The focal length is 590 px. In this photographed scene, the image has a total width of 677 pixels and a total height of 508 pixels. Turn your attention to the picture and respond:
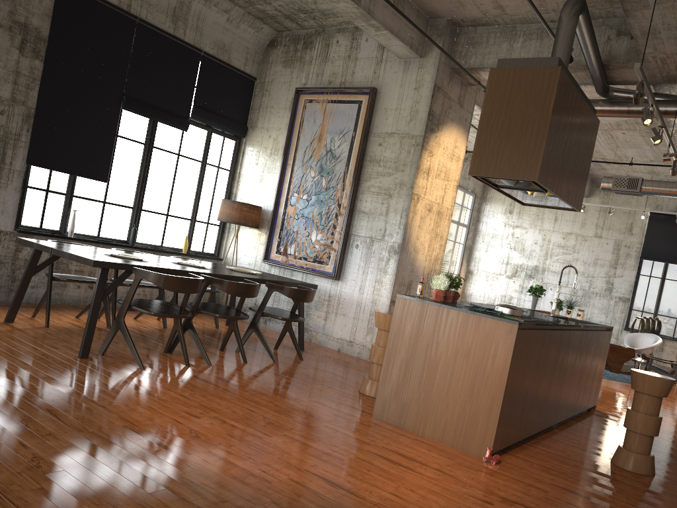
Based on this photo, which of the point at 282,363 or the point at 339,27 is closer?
the point at 282,363

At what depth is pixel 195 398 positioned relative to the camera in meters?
5.31

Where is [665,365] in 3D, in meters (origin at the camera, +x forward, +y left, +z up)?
(16.46, -9.19, -2.60)

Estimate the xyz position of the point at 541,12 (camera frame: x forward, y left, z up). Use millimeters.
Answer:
(7930, -2742, 3526)

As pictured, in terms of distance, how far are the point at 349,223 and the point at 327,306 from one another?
1.39 meters

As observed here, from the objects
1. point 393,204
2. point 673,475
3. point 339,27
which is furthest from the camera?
point 339,27

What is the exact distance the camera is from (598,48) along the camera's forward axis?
7.22 metres

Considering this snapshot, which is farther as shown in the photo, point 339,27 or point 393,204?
point 339,27

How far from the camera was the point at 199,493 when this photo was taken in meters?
3.45

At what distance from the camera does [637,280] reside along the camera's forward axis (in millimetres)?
17124

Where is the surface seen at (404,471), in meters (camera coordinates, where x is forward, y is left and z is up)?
(4.51, -0.51, -1.52)

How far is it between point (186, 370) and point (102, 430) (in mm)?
2119

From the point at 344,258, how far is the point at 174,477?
241 inches

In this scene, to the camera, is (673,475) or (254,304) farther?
(254,304)

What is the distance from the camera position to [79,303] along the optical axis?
884cm

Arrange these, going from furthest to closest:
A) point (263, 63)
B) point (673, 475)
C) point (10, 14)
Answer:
point (263, 63), point (10, 14), point (673, 475)

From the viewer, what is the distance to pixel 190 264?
310 inches

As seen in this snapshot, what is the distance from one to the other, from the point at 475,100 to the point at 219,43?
14.7 ft

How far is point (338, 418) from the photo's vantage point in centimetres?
558

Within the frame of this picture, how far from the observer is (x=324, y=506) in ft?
11.9

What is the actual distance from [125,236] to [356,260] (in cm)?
371

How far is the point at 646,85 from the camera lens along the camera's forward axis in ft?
19.6

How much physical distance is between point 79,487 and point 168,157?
7358mm
